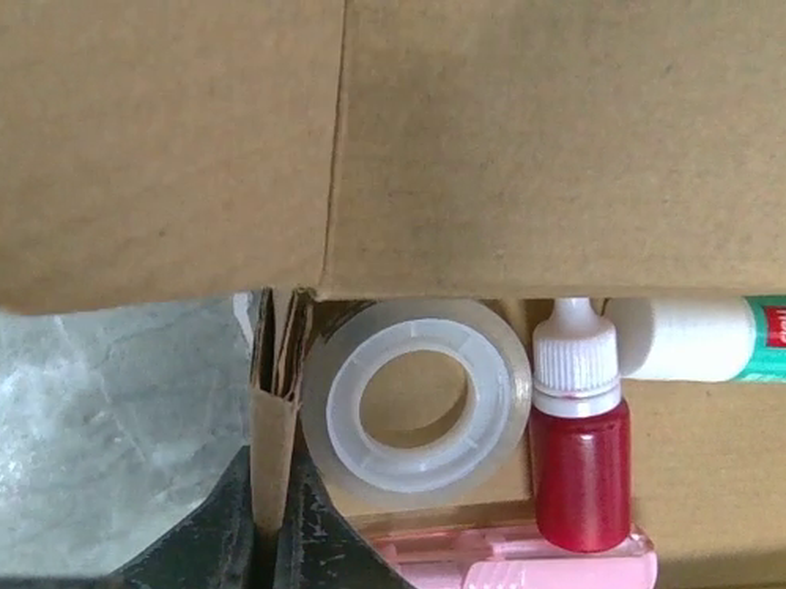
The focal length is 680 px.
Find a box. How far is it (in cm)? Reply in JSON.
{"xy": [326, 150], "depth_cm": 7.6}
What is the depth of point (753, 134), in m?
0.08
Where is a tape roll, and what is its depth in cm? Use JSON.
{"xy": [405, 479], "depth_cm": 14.9}
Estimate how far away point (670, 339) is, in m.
0.14
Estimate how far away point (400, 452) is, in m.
0.15
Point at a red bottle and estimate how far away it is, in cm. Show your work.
Pixel: (582, 413)
Edge pixels: (530, 426), (629, 424)
Size in the image = √((629 - 530)² + (426 - 424)²) = 99 px
True size ≈ 2.0 cm
Distance from the camera = focal length × true size / size in the image = 680 × 2.0 / 99 = 13.7 cm
